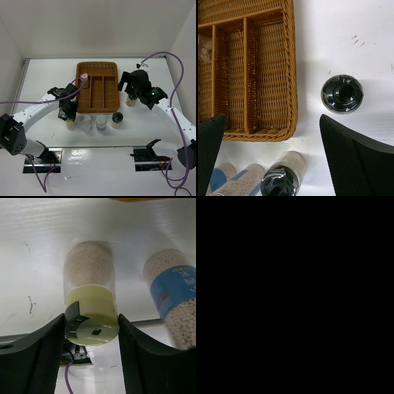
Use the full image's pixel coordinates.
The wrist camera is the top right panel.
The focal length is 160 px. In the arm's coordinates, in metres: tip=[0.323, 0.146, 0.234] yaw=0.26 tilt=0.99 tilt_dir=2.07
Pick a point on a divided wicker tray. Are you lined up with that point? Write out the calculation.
Divided wicker tray: pixel (267, 135)
Where the gripper would land, going straight down: (310, 112)
Error right in the picture: about -0.075 m
Error up in the picture: about -0.045 m
Picture right, in the arm's axes = (cos(yaw), sin(yaw)) = (cos(0.26), sin(0.26)) = (0.966, 0.257)
Picture up, in the arm's axes = (-sin(yaw), cos(yaw)) = (-0.257, 0.966)
Move = error right * picture right + error up * picture up = -0.075 * (0.966, 0.257) + (-0.045) * (-0.257, 0.966) = (-0.061, -0.063) m
New position = tip + move = (0.323, 0.146) + (-0.061, -0.063) = (0.262, 0.083) m
Distance to move = sqrt((-0.061)^2 + (-0.063)^2) = 0.088 m
Lined up (within 0.02 m)? 0.088 >= 0.02, so no
